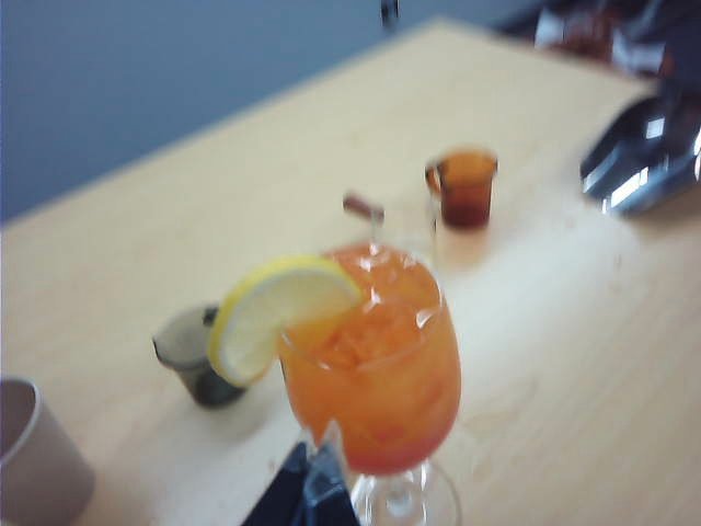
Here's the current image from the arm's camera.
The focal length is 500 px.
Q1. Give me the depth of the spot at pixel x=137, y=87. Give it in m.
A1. Estimated at 1.454 m.

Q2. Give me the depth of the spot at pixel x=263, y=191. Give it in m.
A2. Estimated at 0.614 m.

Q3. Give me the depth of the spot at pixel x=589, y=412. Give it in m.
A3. Estimated at 0.356 m.

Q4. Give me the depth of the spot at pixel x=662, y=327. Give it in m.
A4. Estimated at 0.399 m.

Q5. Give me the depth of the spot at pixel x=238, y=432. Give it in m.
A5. Estimated at 0.383 m.

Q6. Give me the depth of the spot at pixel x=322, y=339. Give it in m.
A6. Estimated at 0.178 m.

